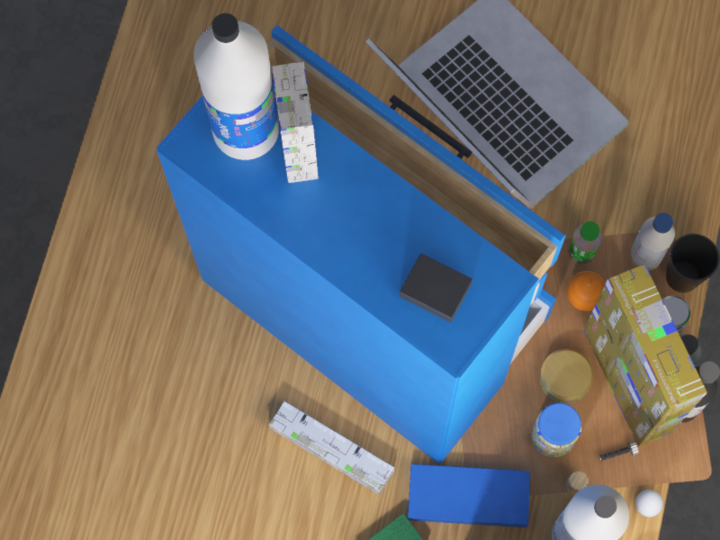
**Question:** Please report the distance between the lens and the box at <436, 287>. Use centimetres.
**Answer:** approx. 204 cm

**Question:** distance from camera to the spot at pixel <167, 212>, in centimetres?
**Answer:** approx. 273 cm

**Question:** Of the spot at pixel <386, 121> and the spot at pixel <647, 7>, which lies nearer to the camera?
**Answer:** the spot at pixel <386, 121>

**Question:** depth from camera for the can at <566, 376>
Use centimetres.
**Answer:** approx. 260 cm

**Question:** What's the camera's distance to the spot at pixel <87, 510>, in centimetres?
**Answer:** approx. 258 cm

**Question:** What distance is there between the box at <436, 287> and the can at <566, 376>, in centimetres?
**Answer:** approx. 63 cm

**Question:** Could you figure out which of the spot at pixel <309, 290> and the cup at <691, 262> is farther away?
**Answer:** the cup at <691, 262>

